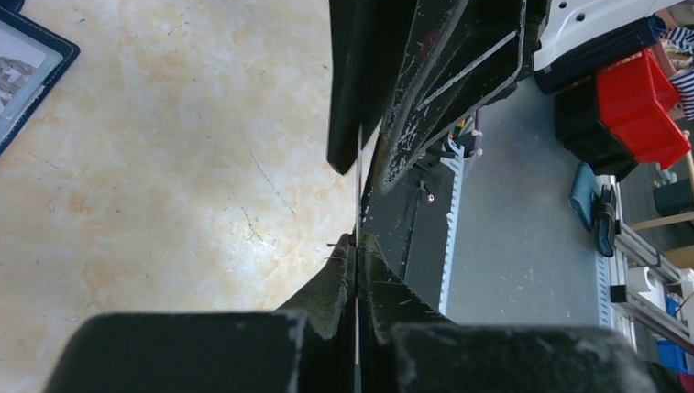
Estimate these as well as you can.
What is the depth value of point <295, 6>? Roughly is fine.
About 42 centimeters

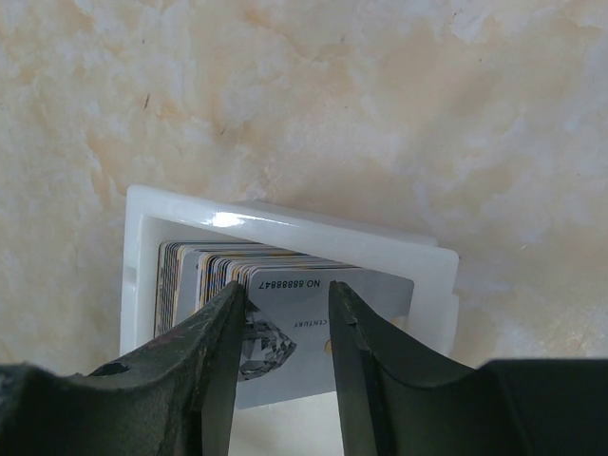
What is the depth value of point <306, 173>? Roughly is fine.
About 21 centimeters

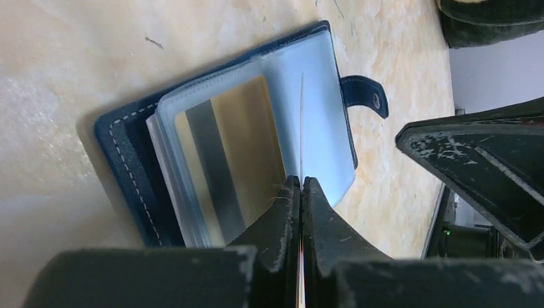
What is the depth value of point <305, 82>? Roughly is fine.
About 19 centimeters

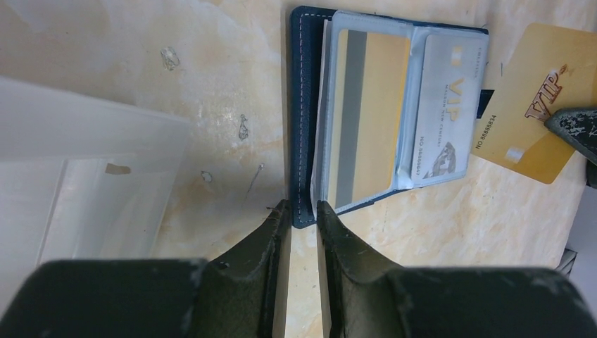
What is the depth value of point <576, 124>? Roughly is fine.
About 17 centimeters

